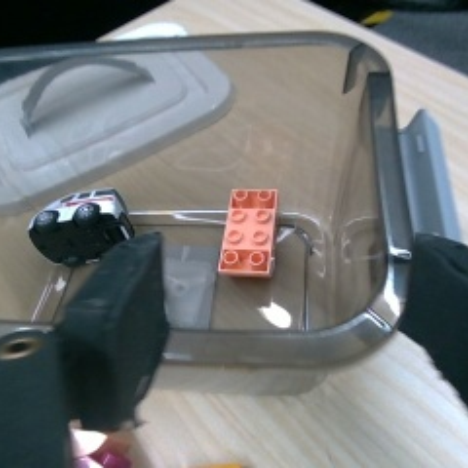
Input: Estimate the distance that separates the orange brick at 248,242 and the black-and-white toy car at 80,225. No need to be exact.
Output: I get 0.11 m.
